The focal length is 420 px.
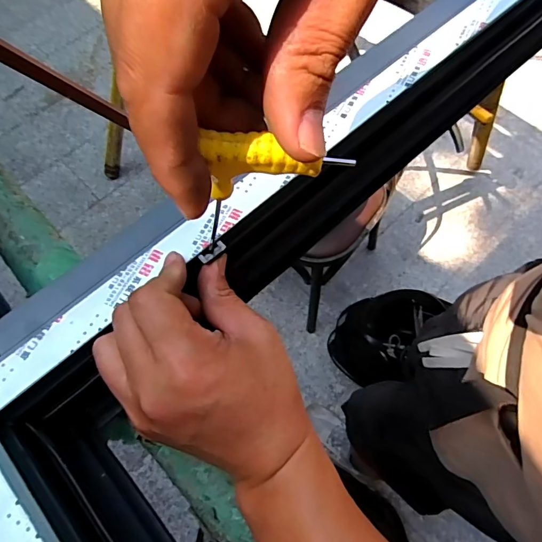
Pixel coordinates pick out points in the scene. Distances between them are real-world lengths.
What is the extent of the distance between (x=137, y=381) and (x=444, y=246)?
1529mm

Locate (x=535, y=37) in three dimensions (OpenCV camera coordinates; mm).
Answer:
(265, -234, 423)

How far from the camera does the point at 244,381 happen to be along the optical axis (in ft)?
0.77

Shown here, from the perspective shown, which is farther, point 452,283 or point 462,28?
point 452,283

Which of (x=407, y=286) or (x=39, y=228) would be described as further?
(x=407, y=286)

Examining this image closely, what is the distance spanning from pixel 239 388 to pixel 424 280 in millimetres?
1396

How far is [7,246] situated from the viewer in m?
0.38

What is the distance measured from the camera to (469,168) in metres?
1.64

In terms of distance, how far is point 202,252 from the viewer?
0.28m

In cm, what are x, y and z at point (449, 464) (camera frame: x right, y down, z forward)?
(20.6, 22.2, 48.5)

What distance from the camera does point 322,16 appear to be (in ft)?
0.41

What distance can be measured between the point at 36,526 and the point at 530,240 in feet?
5.74

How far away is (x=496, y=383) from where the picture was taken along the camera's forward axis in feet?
1.28

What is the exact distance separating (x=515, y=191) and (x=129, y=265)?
1.77 metres

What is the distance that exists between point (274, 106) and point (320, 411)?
128.3 cm

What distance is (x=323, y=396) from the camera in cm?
135.2

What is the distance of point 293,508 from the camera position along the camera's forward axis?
0.791 ft

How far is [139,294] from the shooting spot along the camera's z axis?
0.23 m

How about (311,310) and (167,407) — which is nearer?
(167,407)

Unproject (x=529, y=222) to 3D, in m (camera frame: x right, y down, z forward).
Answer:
(0.980, -0.185, 1.601)

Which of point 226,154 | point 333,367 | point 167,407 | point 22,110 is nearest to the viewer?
point 226,154

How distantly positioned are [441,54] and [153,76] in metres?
0.31

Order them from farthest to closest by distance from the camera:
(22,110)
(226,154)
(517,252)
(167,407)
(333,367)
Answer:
(22,110)
(517,252)
(333,367)
(167,407)
(226,154)
